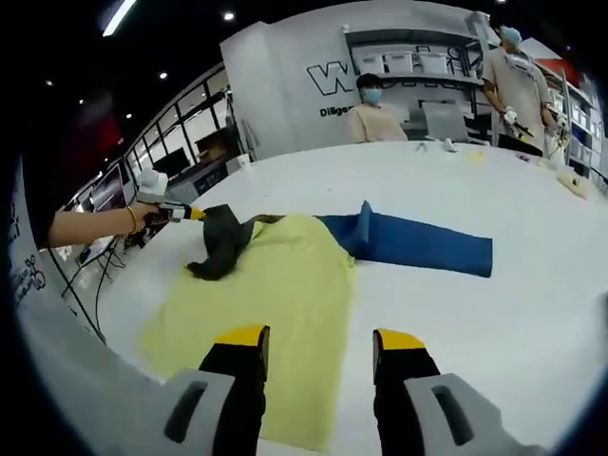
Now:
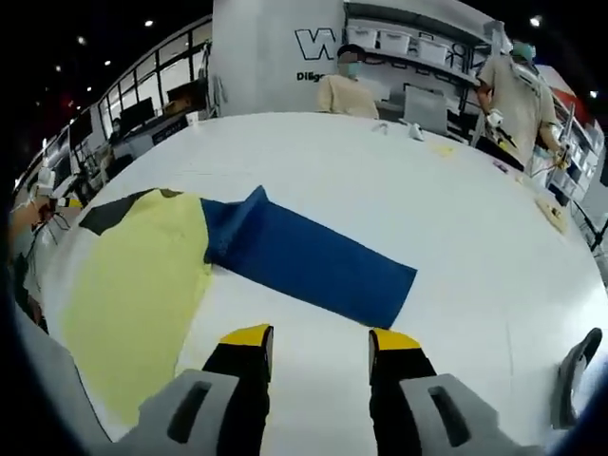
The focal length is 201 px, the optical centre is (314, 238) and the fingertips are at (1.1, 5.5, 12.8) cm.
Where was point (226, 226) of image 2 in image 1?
[357, 230]
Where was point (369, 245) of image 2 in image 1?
[453, 229]
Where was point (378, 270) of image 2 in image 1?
[467, 242]
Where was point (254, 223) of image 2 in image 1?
[373, 227]
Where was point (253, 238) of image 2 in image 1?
[376, 237]
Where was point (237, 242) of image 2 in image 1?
[370, 240]
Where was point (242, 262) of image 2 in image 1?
[378, 254]
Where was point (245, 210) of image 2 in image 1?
[366, 218]
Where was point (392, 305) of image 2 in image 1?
[486, 261]
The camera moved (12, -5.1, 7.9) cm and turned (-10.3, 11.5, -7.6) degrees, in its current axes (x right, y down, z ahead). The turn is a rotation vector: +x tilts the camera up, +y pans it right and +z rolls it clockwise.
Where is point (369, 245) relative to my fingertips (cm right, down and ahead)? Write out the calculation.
Same point in image 1: (453, 229)
Lens distortion: too large to triangulate
Estimated depth ≈ 25.3 cm
Right of the camera ≈ 7.1 cm
Down from the camera ≈ 1.0 cm
From the fingertips = (right, down, depth) - fingertips = (7.1, 1.0, 25.3) - (1.1, 5.5, 12.8) = (6.0, -4.5, 12.5) cm
Would the fingertips close on that exact spot? no
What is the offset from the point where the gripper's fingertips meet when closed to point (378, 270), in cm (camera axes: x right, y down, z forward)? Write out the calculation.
Same point in image 1: (467, 242)
Lens distortion: too large to triangulate
Estimated depth ≈ 22.2 cm
Right of the camera ≈ 7.4 cm
Down from the camera ≈ 3.7 cm
From the fingertips = (right, down, depth) - fingertips = (7.4, 3.7, 22.2) - (1.1, 5.5, 12.8) = (6.3, -1.8, 9.4) cm
Would the fingertips close on that exact spot? no
